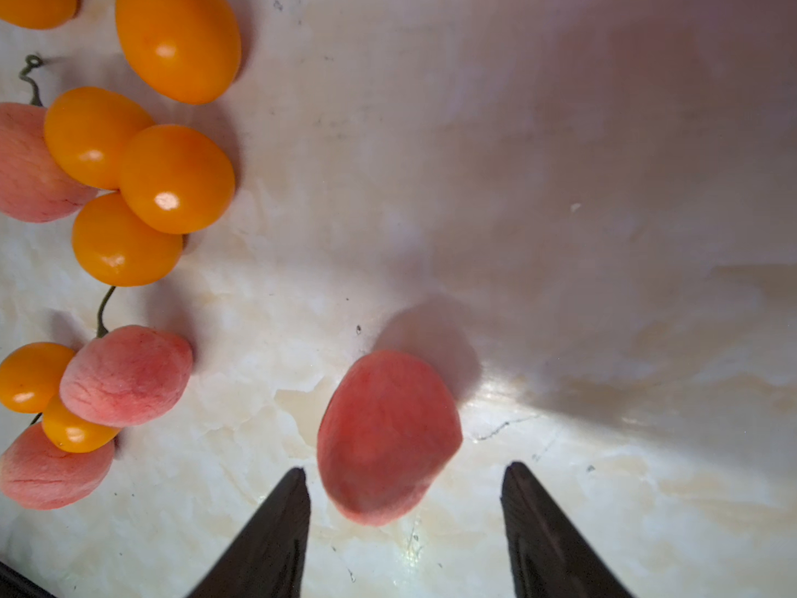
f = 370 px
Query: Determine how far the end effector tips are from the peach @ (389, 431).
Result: 1.4 cm.
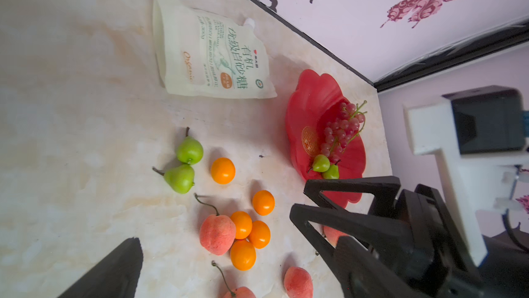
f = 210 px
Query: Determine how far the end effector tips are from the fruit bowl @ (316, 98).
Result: 41.4 cm.
